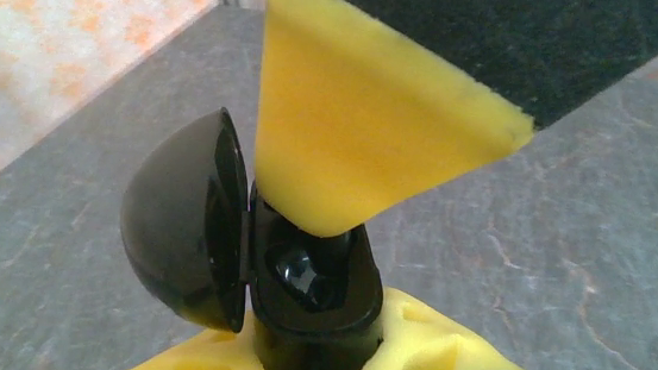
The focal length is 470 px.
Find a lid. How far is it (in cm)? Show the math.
Location: (185, 201)
Endpoints: (121, 218), (241, 220)
Apparent size = √((241 - 121)² + (220 - 218)²) = 120 px
Actual size ≈ 1.8 cm
Distance = focal length · actual size / apparent size = 470 · 1.8 / 120 = 7.0 cm
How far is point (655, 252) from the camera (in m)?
0.404
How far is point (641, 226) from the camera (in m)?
0.424
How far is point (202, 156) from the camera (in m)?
0.073
